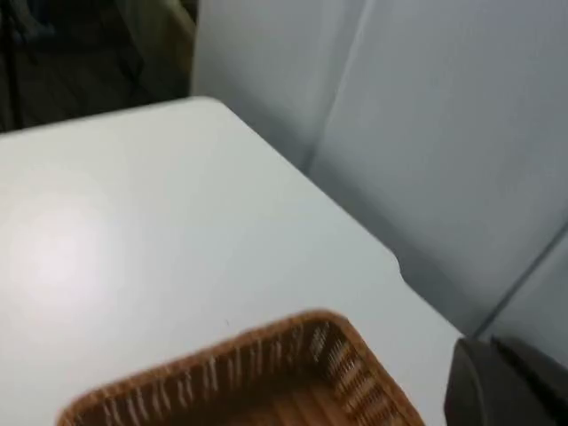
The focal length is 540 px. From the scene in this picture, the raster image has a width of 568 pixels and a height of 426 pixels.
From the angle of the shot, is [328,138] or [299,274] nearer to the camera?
[299,274]

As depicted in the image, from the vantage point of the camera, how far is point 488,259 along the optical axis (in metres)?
0.703

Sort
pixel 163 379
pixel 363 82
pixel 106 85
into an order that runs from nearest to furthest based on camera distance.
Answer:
pixel 163 379, pixel 363 82, pixel 106 85

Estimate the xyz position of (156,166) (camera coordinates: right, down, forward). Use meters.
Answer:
(-0.184, -0.090, 0.787)

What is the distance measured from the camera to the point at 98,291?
614 millimetres

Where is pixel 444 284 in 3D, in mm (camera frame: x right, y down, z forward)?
(230, 80, 774)

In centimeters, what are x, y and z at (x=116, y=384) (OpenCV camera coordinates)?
(-14.3, 13.5, 46.9)

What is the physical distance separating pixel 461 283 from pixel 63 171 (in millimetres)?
565

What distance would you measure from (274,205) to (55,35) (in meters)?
2.311

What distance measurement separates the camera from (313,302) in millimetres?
665

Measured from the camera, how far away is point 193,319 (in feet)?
2.009

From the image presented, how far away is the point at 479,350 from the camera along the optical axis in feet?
0.360

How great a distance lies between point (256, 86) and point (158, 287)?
520mm

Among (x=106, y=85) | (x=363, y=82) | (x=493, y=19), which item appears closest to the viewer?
(x=493, y=19)

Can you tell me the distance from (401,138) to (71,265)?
0.466 metres

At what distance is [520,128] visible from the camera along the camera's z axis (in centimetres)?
61.6

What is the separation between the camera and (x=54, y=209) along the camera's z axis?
0.690 meters

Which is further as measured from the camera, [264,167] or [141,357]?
[264,167]

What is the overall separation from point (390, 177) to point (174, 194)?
315 mm

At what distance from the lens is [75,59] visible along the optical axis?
8.234ft

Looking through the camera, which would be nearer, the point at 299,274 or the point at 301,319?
the point at 301,319

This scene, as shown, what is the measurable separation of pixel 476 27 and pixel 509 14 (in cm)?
4.3

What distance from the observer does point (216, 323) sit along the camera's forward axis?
0.615m
